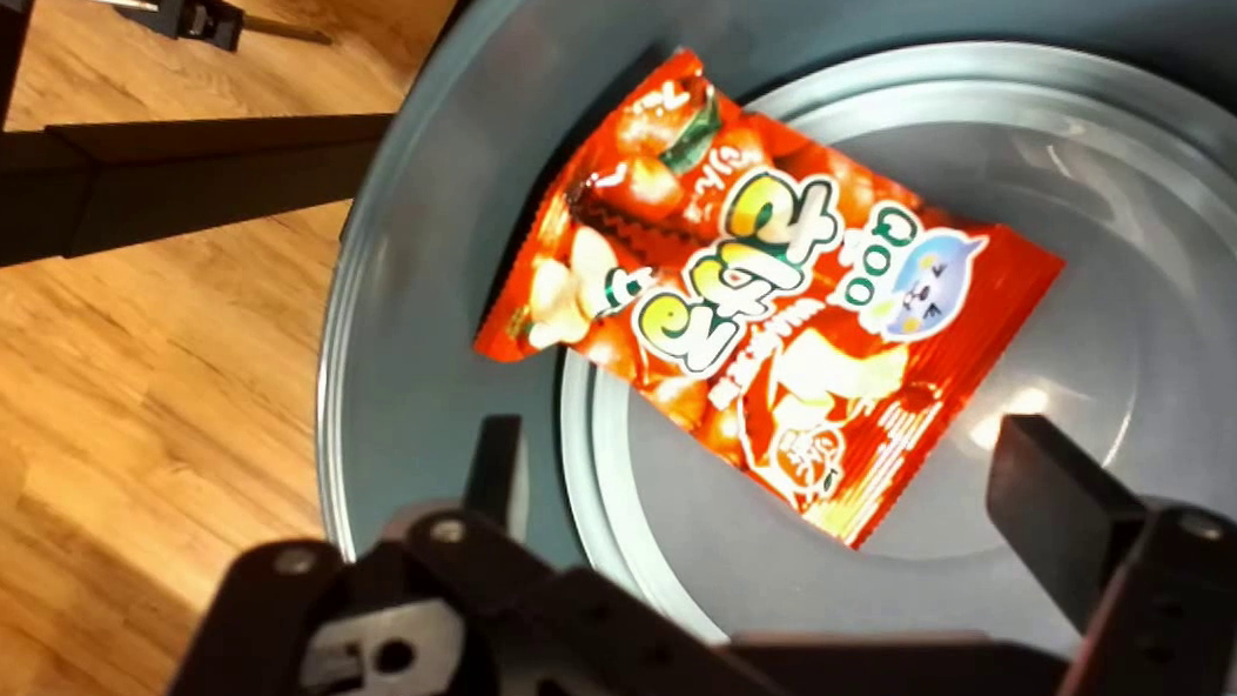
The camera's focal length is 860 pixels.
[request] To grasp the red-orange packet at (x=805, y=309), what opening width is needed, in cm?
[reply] That'd be about 8.8 cm.
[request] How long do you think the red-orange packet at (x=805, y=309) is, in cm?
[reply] 12.8 cm, roughly.
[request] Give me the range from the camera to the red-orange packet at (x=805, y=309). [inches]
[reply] The red-orange packet at (x=805, y=309) sits about 9.2 in away.
